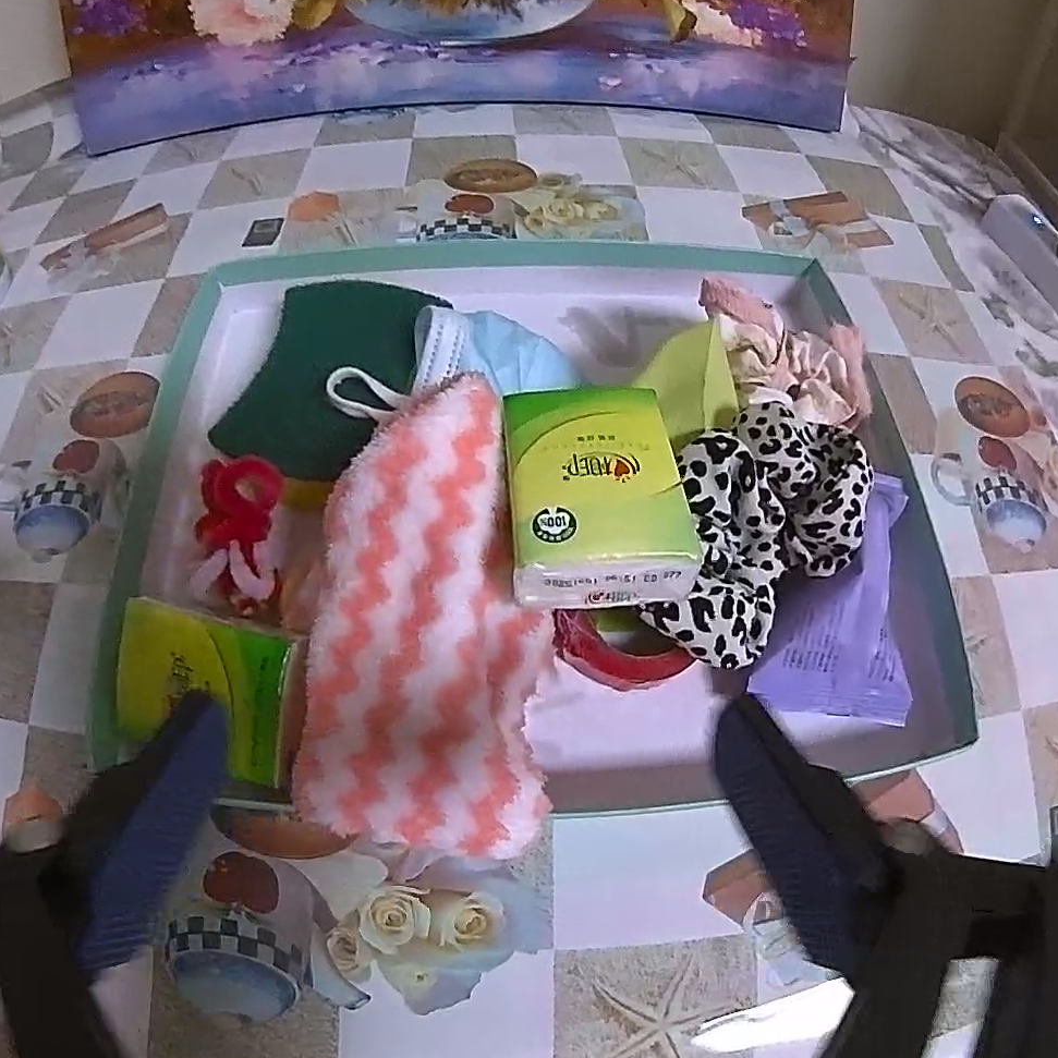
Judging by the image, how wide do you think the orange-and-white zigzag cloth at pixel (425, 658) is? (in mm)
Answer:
64 mm
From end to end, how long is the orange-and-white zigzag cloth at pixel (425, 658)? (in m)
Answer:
0.131 m
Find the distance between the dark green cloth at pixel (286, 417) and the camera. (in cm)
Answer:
23.8 cm
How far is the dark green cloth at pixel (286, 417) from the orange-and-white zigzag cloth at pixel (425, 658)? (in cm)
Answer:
11.5 cm
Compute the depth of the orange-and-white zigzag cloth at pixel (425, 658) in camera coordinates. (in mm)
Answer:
166 mm
